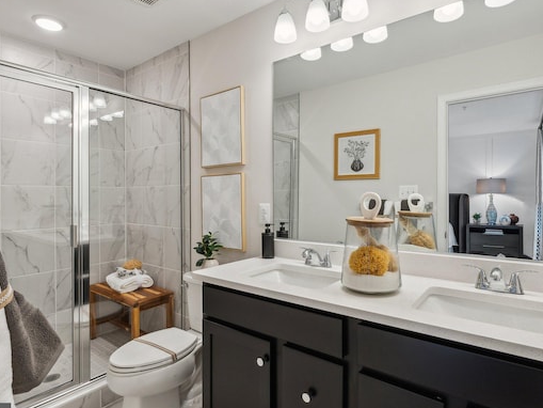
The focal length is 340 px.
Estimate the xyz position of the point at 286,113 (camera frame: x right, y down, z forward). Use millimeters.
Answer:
(84, -499, 1862)

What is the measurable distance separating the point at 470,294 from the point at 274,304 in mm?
678

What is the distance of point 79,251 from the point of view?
1995 millimetres

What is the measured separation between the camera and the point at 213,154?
2217mm

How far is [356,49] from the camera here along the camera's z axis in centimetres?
161

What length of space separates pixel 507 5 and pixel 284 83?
40.4 inches

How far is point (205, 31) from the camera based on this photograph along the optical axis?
2276 millimetres

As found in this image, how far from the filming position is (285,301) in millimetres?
1209

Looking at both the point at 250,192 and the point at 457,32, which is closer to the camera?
the point at 457,32

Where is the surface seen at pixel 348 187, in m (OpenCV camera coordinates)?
(0.38, -0.08, 1.64)

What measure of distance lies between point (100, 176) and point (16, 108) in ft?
1.78

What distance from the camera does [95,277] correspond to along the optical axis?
2.11m

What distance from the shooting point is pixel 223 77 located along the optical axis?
2185 mm

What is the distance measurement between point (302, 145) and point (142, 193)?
1211 mm

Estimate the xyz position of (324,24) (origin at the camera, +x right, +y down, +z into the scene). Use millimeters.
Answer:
(260, -873, 1623)

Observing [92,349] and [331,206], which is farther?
[92,349]

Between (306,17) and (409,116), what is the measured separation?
28.7 inches

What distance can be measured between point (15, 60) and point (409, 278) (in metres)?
2.82

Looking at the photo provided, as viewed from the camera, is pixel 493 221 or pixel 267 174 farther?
pixel 267 174

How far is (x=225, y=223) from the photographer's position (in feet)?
7.04

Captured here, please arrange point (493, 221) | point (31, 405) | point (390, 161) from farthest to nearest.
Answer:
point (31, 405)
point (390, 161)
point (493, 221)

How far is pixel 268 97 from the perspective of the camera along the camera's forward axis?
1938mm

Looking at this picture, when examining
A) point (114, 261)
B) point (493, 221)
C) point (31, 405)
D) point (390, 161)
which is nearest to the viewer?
point (493, 221)
